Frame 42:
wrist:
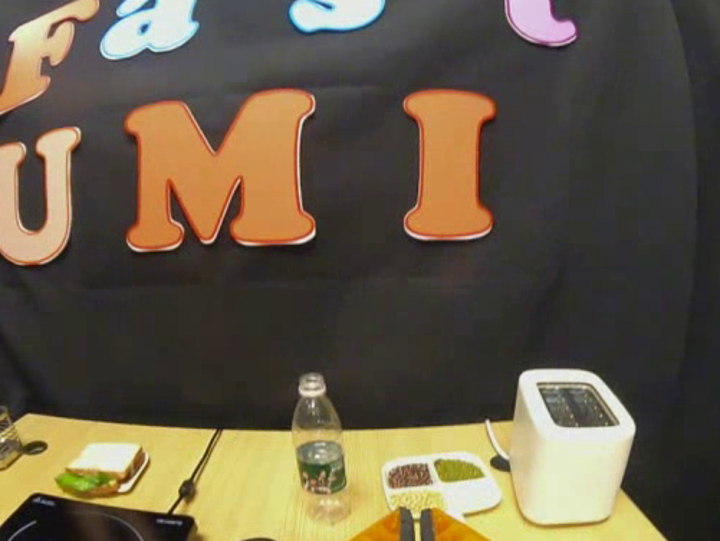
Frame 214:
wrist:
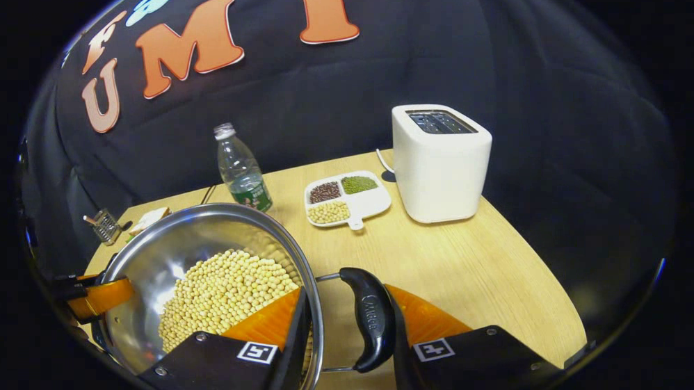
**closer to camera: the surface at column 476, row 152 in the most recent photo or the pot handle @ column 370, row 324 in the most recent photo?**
Pretty sure it's the pot handle @ column 370, row 324 in the most recent photo.

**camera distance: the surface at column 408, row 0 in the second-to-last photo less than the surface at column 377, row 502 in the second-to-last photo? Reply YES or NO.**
NO

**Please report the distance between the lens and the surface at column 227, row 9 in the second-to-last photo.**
I'd say 75.5 cm.

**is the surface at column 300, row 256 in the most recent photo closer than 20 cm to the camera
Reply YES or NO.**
YES

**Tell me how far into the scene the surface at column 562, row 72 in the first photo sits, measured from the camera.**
Close to 79.2 cm.

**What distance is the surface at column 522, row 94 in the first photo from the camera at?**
79.2 cm or so.

